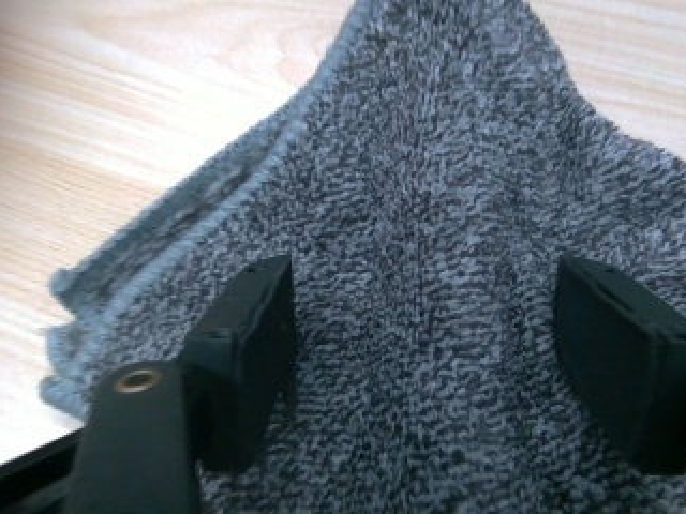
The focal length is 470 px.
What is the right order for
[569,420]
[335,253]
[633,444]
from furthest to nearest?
[335,253] → [569,420] → [633,444]

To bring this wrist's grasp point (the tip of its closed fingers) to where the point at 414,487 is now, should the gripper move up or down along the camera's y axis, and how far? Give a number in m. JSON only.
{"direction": "down", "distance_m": 0.036}

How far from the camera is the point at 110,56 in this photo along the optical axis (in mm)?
171

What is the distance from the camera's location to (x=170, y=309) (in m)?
0.11

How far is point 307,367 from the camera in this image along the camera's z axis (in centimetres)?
9.8

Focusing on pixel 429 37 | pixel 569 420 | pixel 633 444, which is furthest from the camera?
pixel 429 37

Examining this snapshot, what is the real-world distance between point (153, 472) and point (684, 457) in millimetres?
71

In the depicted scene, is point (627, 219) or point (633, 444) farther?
point (627, 219)

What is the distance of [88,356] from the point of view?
0.10 metres

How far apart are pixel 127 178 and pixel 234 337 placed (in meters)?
0.10

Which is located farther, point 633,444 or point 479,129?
point 479,129

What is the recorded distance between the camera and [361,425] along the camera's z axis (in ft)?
0.30

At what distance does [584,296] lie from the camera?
0.267ft

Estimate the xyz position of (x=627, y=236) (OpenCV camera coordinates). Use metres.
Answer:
(0.064, -0.005, 0.100)

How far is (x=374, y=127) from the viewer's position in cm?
12.4

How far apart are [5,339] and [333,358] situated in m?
0.10

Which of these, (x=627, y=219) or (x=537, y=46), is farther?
(x=537, y=46)

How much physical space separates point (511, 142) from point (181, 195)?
0.09 m

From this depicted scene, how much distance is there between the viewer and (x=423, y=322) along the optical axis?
9.6cm

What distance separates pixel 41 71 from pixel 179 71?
50mm

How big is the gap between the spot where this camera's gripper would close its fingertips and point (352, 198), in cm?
2.7

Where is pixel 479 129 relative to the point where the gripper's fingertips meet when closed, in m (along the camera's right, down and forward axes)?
(0.016, -0.039, 0.005)

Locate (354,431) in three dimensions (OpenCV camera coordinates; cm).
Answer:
(0.3, 3.4, 9.2)

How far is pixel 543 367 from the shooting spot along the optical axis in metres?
0.09

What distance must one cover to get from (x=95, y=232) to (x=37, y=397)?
47 millimetres

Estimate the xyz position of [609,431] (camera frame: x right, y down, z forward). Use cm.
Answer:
(4.4, 2.9, 7.2)

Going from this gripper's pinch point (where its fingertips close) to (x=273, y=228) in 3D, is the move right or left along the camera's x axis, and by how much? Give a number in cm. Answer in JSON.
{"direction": "left", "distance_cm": 3.5}
